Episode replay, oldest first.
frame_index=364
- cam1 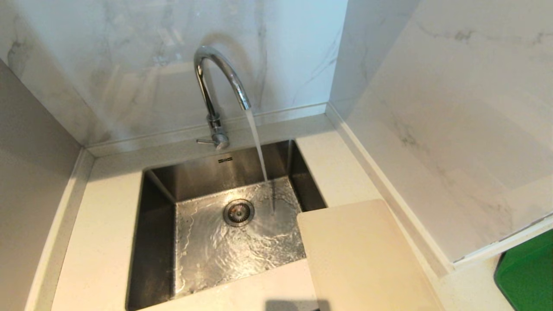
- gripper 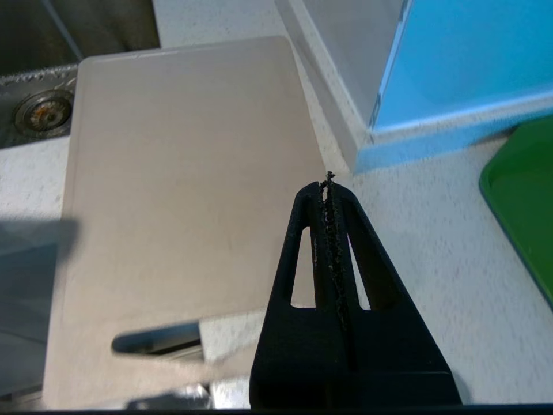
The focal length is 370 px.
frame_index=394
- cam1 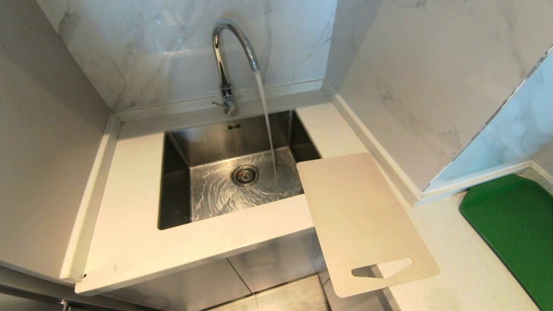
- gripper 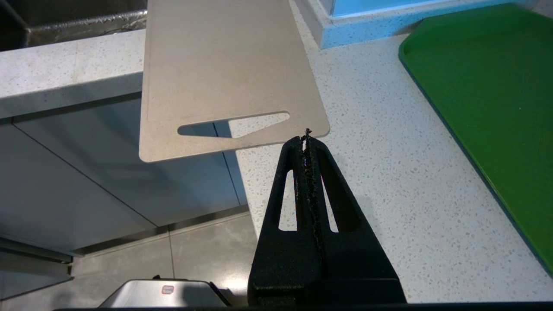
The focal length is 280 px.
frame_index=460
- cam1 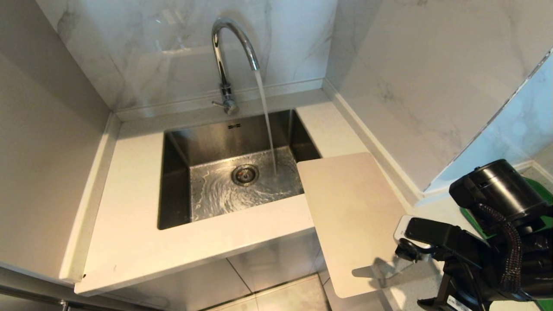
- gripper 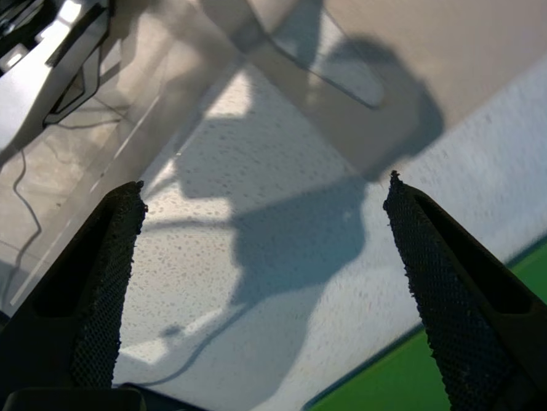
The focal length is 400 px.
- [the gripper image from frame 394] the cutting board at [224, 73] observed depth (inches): 16.5
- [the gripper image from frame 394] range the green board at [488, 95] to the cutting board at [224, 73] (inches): 15.7
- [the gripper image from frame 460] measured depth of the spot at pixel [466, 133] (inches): 11.4
